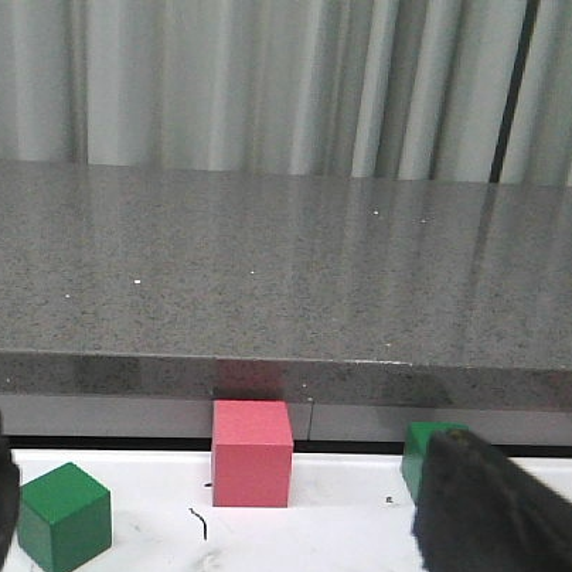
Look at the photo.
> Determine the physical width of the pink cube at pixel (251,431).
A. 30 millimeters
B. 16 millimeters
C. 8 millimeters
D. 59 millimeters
D
